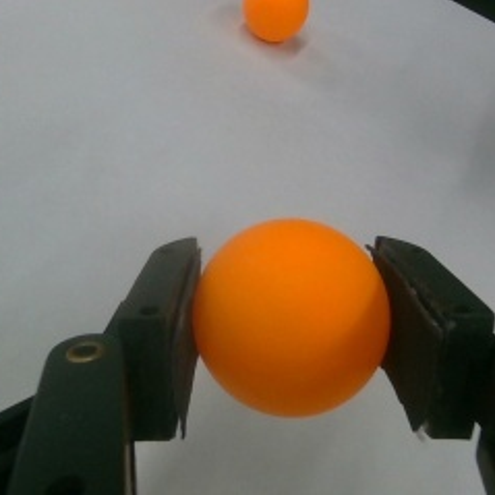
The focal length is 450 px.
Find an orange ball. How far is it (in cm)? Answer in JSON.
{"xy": [293, 322], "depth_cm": 6.7}
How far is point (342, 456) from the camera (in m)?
0.155
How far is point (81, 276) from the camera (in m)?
0.167
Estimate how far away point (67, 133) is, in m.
0.201
